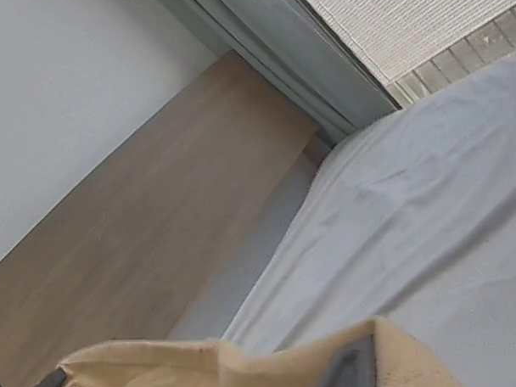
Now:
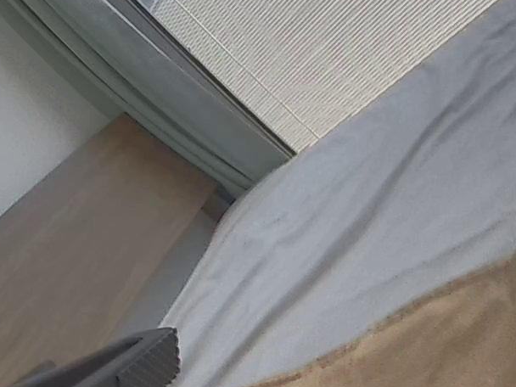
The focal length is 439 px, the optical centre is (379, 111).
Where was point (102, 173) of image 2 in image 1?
[211, 110]
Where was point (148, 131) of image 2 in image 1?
[254, 70]
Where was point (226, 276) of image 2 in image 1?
[343, 225]
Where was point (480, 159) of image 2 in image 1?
out of view
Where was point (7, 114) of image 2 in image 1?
[114, 50]
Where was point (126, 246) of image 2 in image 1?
[234, 184]
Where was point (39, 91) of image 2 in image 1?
[145, 26]
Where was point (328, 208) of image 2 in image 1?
[464, 175]
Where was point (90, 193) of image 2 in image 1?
[200, 131]
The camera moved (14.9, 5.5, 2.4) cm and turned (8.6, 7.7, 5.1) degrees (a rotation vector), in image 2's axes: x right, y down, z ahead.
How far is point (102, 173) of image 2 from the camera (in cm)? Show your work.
Match in image 1: (211, 110)
Lens distortion: too large to triangulate
Depth by eye ≈ 113.1 cm
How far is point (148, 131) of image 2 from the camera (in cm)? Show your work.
Match in image 1: (254, 70)
Lens distortion: too large to triangulate
Depth by eye ≈ 132.8 cm
